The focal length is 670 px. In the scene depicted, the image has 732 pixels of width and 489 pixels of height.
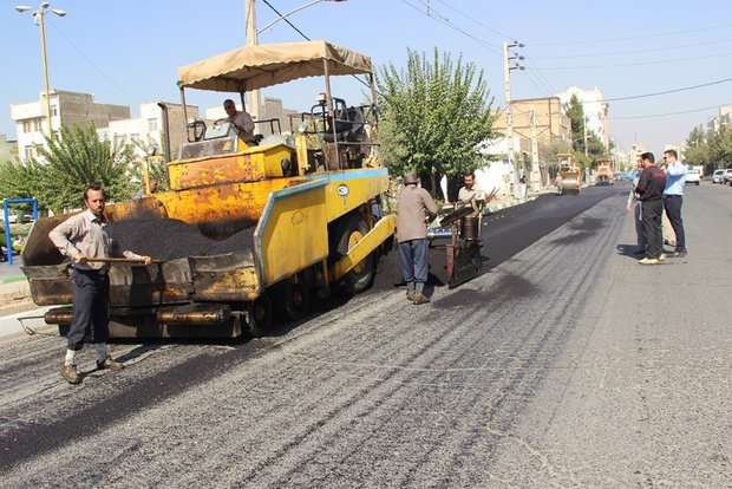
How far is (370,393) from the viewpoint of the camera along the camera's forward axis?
4848mm

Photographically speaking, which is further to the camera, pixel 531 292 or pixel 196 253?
pixel 531 292

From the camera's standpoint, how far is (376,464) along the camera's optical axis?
367cm

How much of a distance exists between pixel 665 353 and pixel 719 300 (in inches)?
101

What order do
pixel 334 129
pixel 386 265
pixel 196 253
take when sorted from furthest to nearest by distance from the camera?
pixel 386 265, pixel 334 129, pixel 196 253

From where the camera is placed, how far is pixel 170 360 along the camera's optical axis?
239 inches

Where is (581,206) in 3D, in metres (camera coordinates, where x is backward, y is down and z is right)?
(-28.39, -1.62, 9.09)

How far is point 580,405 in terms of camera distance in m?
4.44

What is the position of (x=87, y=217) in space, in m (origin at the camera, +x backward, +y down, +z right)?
(-5.83, -0.23, -2.41)

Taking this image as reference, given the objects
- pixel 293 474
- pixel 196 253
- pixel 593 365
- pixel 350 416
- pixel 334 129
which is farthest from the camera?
pixel 334 129

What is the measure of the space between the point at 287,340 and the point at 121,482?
305cm

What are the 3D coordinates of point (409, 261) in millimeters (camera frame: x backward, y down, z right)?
(-8680, 221, 556)

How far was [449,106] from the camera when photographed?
85.1 feet

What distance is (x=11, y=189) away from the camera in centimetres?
3291

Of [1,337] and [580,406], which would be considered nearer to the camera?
[580,406]

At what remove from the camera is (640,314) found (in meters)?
7.11

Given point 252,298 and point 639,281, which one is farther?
point 639,281

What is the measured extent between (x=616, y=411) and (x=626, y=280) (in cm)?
540

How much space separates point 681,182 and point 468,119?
53.3 ft

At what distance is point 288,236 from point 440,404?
2658 mm

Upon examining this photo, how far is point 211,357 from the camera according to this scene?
6105 mm

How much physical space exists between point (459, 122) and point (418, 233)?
1859cm

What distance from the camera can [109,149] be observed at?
2439cm
